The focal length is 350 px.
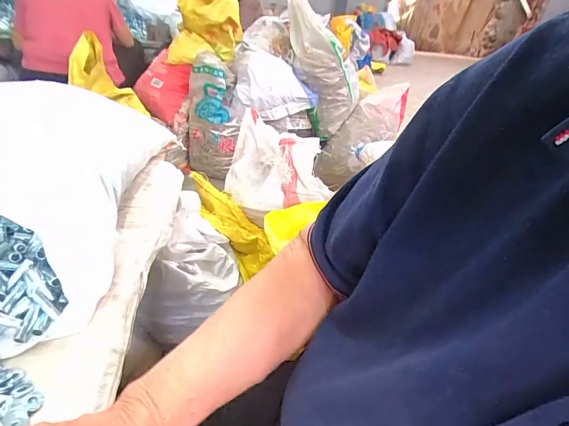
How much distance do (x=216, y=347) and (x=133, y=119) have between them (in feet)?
1.98

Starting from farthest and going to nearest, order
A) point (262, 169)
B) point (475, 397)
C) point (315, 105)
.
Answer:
point (315, 105), point (262, 169), point (475, 397)

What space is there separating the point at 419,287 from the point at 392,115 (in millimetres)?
1623

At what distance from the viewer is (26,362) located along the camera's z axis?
1.184 ft

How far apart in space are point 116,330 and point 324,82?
142.2 cm

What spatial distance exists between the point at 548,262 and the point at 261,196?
2.613 feet

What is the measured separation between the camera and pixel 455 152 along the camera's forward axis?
0.21 meters

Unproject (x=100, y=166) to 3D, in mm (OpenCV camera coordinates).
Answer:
(-417, -107, 799)

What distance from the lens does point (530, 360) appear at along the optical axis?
6.13 inches

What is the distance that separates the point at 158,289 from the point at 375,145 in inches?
26.70

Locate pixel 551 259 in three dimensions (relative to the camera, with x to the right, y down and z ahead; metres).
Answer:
(0.118, 0.021, 0.156)

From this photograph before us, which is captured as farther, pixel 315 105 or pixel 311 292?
pixel 315 105

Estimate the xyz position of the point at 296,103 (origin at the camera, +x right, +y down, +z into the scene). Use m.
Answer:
(0.053, -0.485, 1.556)

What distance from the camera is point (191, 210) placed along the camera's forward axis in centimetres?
74.0

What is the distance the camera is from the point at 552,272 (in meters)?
0.15

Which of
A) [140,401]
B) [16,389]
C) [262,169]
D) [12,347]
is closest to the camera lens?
[140,401]

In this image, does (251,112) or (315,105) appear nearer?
(251,112)

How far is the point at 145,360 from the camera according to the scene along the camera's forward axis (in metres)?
0.68

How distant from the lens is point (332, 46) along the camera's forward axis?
5.188 feet

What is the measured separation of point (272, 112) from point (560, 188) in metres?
1.51

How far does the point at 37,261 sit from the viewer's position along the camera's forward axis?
422 millimetres

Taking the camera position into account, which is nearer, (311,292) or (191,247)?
(311,292)

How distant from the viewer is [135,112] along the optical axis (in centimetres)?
73.5
